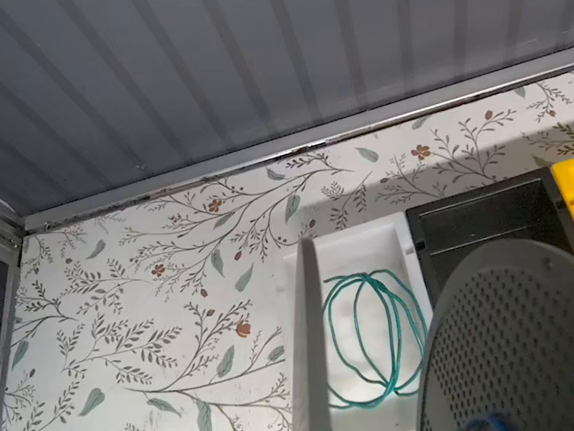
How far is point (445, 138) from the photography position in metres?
0.513

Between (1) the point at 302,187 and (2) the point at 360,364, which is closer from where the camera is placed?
(2) the point at 360,364

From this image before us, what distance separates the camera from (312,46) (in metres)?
0.505

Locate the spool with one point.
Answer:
[558, 418]

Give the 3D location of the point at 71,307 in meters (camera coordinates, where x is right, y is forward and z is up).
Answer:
(-0.245, 0.563, -0.100)

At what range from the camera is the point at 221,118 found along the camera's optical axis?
576mm

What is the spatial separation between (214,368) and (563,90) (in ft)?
1.468

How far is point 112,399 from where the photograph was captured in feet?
1.627

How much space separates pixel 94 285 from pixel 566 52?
1.917 feet

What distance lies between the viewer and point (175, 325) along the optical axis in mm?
511

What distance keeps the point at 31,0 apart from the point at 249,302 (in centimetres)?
31.5

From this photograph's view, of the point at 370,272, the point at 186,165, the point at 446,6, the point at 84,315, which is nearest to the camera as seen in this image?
the point at 370,272

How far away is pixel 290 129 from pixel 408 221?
24.7 centimetres

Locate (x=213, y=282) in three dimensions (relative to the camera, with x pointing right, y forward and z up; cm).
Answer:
(-7.7, 52.1, -6.9)

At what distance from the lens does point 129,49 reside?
48.4 centimetres

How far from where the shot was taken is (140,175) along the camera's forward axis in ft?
2.101

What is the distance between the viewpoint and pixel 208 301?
0.512 metres

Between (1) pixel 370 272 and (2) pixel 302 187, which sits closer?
(1) pixel 370 272
